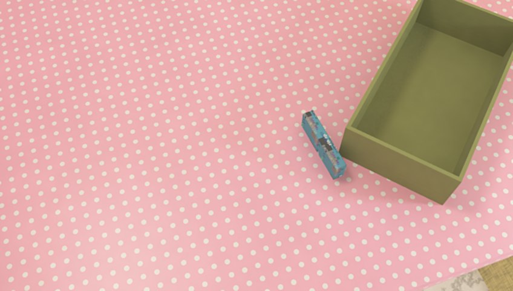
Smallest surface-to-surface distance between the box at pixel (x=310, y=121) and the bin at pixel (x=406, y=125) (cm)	0.8 centimeters
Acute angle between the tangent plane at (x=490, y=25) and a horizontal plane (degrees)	90 degrees
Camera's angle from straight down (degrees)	28 degrees
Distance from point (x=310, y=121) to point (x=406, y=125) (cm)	13.3 centimeters
